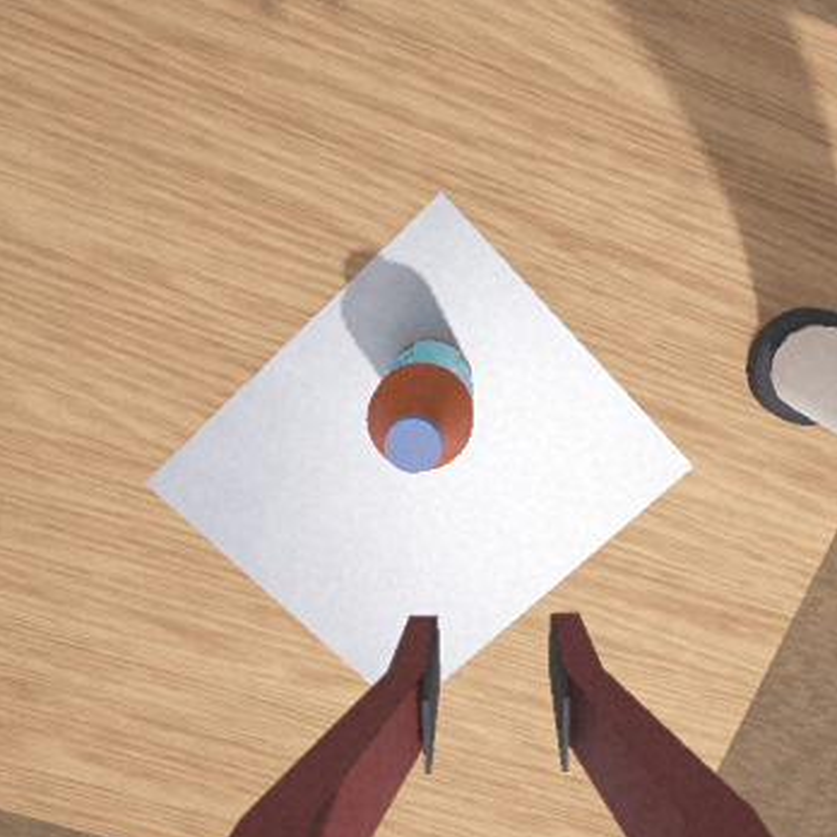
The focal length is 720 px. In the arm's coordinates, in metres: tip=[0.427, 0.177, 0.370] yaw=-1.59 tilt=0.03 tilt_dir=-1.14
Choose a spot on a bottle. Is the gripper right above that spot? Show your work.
Bottle: at (424, 402)
Going straight down, the gripper lands at: (476, 349)
Gap right in the image ≈ -0.030 m
Gap up in the image ≈ -0.006 m
Image right, in the arm's axes = (cos(yaw), sin(yaw)) = (cos(-1.59), sin(-1.59)) = (-0.019, -1.000)
Image up, in the arm's axes = (-sin(yaw), cos(yaw)) = (1.000, -0.019)
Move = gap right × image right + gap up × image up = -0.030 × (-0.019, -1.000) + (-0.006) × (1.000, -0.019) = (-0.005, 0.030) m
New position = tip + move = (0.427, 0.177) + (-0.005, 0.030) = (0.422, 0.207) m
Distance to move = √((-0.005)² + 0.030²) = 0.030 m
Lined up (within 0.02 m)? 0.030 ≥ 0.02, so no
